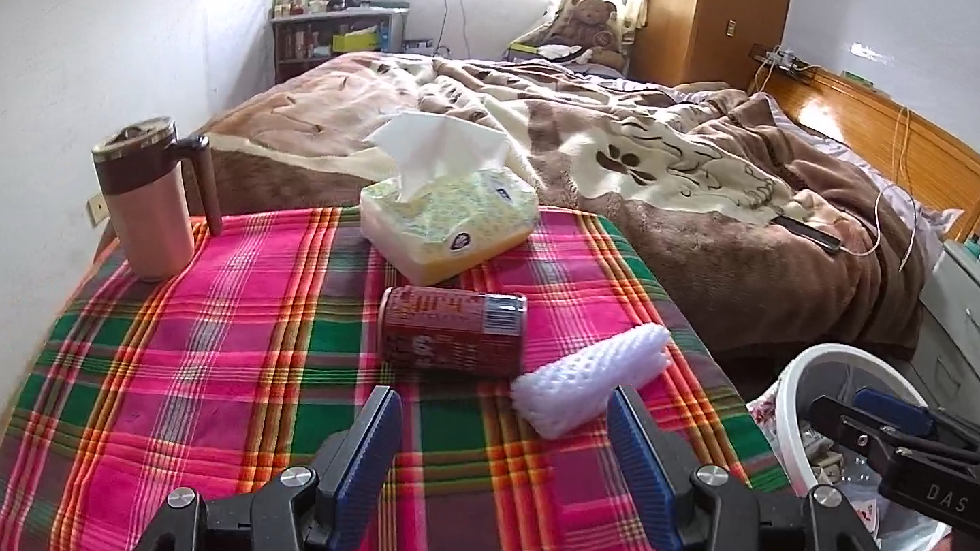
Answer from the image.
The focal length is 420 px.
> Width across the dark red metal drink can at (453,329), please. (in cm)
approximately 4.8 cm
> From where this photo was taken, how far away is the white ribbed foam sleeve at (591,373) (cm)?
approximately 23.4 cm
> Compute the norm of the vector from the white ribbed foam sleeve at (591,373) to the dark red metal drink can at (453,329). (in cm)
approximately 8.3 cm
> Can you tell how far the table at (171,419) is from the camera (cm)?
approximately 18.9 cm
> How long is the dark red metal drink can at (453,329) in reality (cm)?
approximately 8.3 cm
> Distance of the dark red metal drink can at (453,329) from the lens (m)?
approximately 0.232 m
